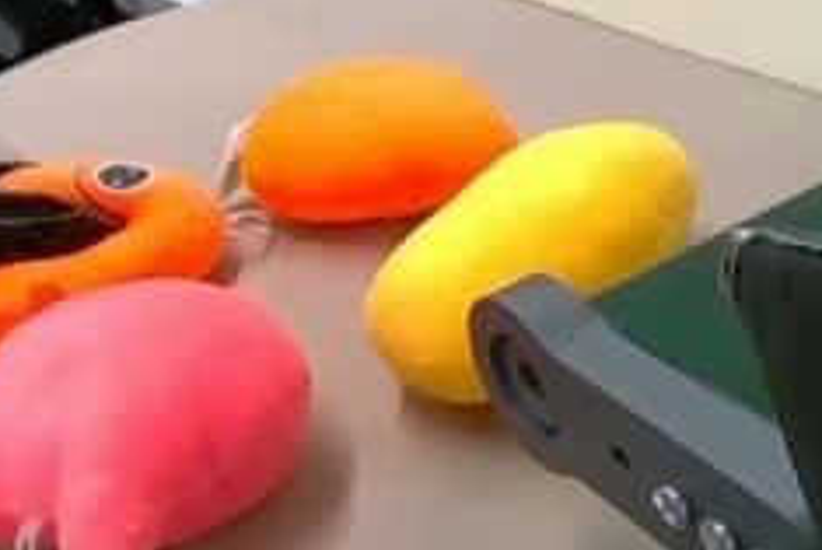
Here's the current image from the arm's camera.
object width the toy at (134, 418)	82mm
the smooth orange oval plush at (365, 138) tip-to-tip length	89mm
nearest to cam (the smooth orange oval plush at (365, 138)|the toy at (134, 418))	the toy
